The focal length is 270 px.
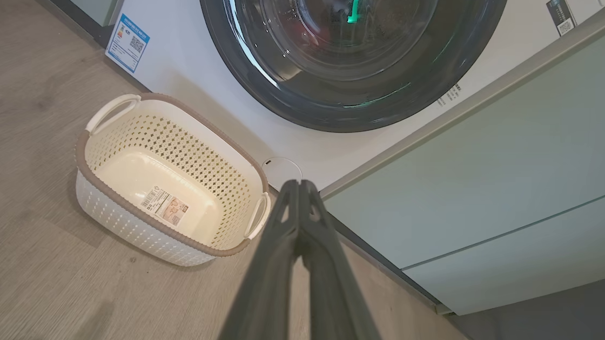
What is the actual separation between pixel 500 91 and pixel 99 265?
758 mm

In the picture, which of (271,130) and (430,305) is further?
(430,305)

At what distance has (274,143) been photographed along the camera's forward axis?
65.7 centimetres

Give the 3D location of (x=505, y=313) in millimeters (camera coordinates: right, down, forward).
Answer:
(814, 577, 1045)

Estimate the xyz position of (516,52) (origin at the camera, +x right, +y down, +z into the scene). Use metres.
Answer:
(0.365, -0.201, 0.425)

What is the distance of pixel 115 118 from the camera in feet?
1.416

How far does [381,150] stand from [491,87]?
0.796 ft

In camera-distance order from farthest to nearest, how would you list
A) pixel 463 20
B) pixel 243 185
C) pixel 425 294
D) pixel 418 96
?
pixel 425 294 → pixel 243 185 → pixel 418 96 → pixel 463 20

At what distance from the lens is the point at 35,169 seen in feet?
1.396

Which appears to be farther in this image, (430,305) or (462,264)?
(430,305)

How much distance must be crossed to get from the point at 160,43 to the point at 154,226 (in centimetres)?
40.0

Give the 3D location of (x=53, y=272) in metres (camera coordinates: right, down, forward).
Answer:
(-0.362, 0.150, 0.383)

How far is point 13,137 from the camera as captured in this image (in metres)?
0.426

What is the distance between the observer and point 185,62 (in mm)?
565

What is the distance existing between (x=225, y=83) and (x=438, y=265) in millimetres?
859

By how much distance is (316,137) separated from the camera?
0.621m

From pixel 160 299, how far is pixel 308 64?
1.646 ft

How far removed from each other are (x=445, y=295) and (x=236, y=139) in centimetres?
95.4

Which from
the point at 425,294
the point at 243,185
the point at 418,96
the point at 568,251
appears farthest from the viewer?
the point at 425,294

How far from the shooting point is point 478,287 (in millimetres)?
936

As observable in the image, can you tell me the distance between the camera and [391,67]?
0.468 metres

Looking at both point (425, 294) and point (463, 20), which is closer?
point (463, 20)

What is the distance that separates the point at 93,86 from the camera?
1.877 ft
